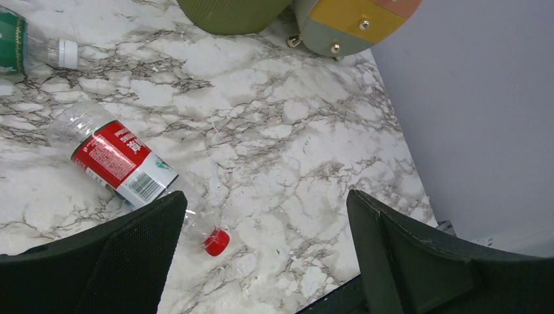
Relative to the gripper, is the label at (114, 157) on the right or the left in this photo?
Left.
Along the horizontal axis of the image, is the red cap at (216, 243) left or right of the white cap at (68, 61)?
Right.
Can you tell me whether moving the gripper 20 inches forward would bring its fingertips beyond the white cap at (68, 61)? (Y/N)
Y.
